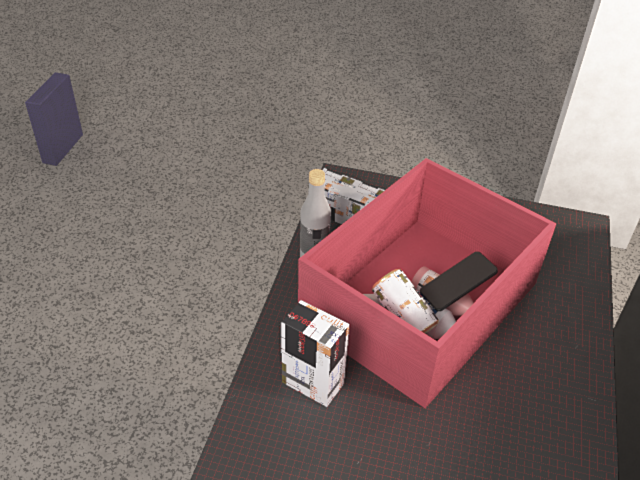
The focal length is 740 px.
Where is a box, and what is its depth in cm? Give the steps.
Location: (314, 352)
Endpoints: (282, 351), (345, 356)
Size in pixels = sqrt((345 - 282)^2 + (356 - 351)^2) = 63 px
Real size ≈ 10.7 cm
Depth = focal length * real size / size in pixels = 740 * 10.7 / 63 = 125.7 cm
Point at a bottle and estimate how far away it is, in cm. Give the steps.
Location: (314, 213)
Endpoints: (301, 213), (330, 213)
Size in pixels = 330 - 301 = 29 px
Real size ≈ 5.7 cm
Depth = focal length * real size / size in pixels = 740 * 5.7 / 29 = 145.4 cm
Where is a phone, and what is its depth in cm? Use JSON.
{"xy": [458, 281], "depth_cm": 139.9}
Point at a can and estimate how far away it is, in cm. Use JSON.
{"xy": [404, 301], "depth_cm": 130.9}
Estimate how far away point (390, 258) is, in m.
1.565
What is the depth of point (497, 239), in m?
1.519
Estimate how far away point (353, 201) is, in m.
1.580
